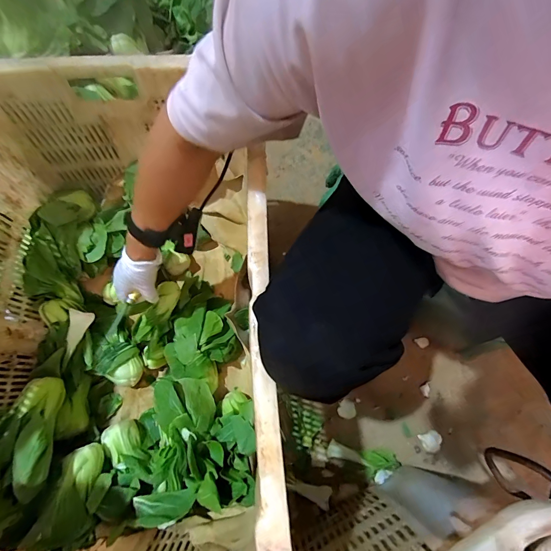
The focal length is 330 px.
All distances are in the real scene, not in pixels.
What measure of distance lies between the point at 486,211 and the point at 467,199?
1.7 centimetres

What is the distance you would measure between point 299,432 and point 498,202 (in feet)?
1.761

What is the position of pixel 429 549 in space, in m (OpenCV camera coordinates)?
(0.164, 0.291, 0.348)

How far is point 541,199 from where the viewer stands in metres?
0.223

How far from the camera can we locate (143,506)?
491 mm

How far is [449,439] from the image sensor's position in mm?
635

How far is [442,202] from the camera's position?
9.61 inches

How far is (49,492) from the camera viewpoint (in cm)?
48.8

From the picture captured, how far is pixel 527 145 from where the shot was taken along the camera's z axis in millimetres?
202

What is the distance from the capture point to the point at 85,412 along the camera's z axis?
0.584 meters

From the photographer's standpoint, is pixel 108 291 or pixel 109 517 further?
pixel 108 291

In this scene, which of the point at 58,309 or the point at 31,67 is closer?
the point at 31,67

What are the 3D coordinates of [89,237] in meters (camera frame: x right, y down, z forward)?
(-0.349, -0.072, 0.614)

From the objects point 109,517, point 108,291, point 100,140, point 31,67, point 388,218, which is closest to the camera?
point 388,218

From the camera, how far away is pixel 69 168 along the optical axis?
61.8cm

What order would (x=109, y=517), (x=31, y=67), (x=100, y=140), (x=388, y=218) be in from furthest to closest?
(x=100, y=140) → (x=109, y=517) → (x=31, y=67) → (x=388, y=218)

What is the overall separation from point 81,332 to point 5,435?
0.585 ft

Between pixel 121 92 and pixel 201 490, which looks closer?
pixel 201 490

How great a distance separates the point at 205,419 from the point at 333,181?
484 millimetres

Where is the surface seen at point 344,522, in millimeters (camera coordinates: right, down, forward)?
(103, 370, 490)

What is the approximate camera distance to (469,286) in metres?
0.379

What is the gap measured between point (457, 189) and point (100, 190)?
0.675 m

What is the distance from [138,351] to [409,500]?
0.506m
